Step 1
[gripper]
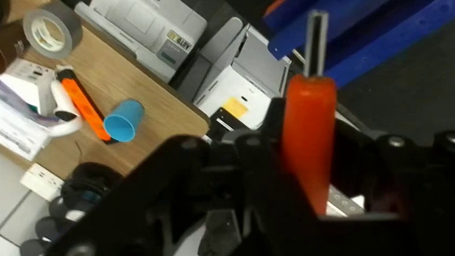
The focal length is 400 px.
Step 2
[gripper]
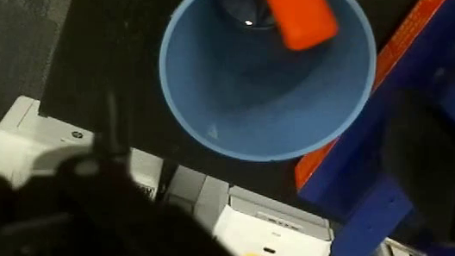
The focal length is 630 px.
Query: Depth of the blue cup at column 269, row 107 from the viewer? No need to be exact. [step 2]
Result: Depth: 32 cm.
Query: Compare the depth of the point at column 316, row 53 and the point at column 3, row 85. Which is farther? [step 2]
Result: Farther: the point at column 3, row 85
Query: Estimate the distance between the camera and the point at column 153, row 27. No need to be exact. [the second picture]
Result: That's 40 cm.
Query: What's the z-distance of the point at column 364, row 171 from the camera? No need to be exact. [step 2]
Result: The point at column 364, row 171 sits about 42 cm away.
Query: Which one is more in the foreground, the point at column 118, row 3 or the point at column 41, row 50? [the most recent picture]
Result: Closer: the point at column 118, row 3
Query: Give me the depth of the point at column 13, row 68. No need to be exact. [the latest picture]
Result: Somewhere near 159 cm.
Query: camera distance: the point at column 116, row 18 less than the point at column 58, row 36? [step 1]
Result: no
